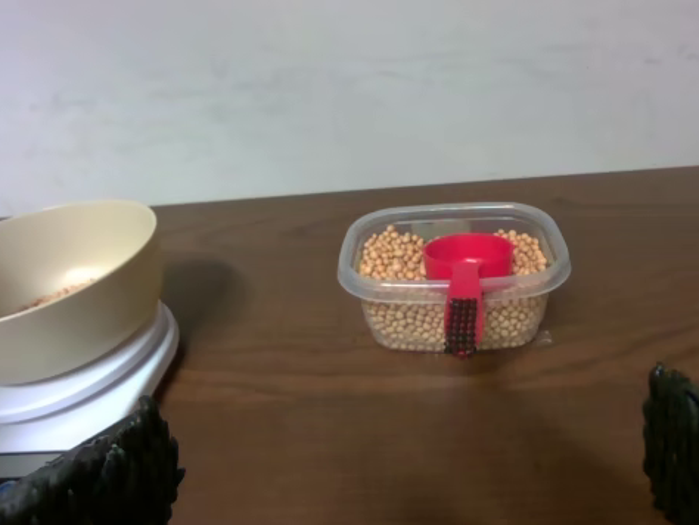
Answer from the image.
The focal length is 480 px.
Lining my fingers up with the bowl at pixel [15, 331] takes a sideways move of 8.3 in left.
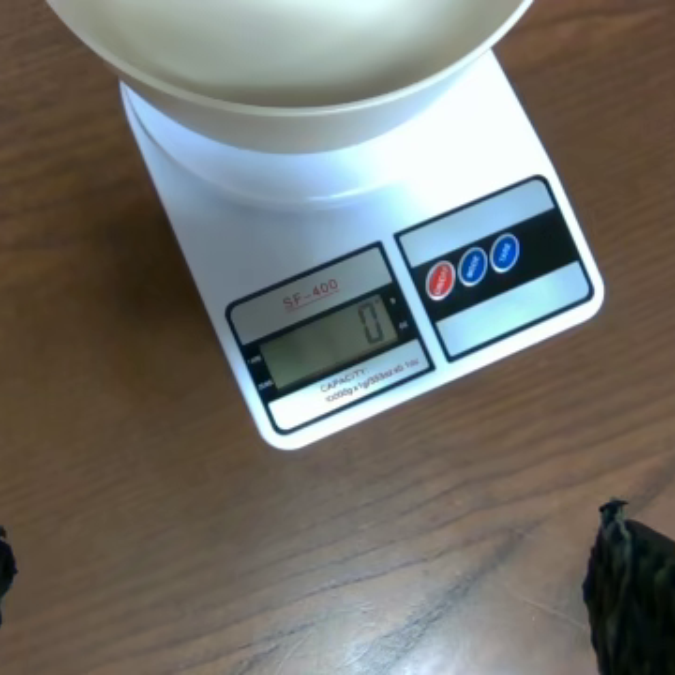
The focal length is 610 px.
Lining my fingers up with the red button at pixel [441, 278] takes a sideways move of 2.2 in right.
